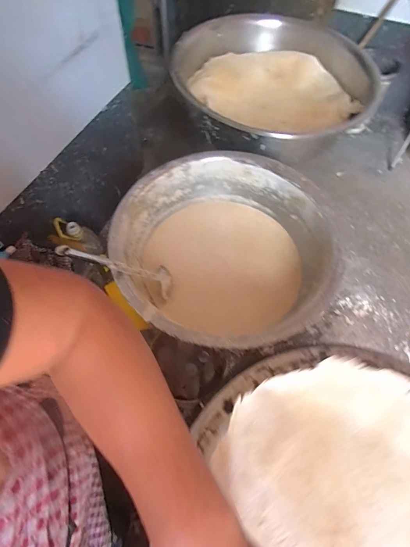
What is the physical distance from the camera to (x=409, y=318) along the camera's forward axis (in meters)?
1.381

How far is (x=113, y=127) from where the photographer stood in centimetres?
131.5

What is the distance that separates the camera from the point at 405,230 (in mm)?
1622

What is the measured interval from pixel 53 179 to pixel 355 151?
1713 millimetres

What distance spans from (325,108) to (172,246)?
2.381 ft

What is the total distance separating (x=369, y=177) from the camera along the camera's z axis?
180.2 cm

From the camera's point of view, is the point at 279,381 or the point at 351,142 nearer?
the point at 279,381

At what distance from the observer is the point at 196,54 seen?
108.2cm

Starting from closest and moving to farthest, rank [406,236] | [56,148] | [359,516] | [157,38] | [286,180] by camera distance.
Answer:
[359,516] → [286,180] → [56,148] → [406,236] → [157,38]

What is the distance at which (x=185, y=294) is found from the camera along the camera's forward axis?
0.828 m

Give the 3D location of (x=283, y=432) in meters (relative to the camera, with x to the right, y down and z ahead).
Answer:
(0.097, 0.198, 0.381)

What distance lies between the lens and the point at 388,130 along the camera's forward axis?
1959 millimetres

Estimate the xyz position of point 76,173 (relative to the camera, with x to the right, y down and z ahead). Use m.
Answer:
(-0.502, -0.391, 1.201)

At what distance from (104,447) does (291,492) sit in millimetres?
251

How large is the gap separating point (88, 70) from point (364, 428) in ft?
4.250

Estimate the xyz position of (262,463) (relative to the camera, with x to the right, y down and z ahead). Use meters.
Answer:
(0.064, 0.213, 0.345)

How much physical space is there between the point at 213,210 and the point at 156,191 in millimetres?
189

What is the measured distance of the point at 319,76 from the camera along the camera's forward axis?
1.128 m

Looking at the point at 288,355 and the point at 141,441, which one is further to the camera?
the point at 288,355

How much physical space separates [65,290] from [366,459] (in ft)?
1.452

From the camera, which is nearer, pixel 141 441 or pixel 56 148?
pixel 141 441

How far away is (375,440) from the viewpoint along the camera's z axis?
0.434 meters

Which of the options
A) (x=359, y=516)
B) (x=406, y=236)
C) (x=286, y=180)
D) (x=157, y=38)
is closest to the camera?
(x=359, y=516)
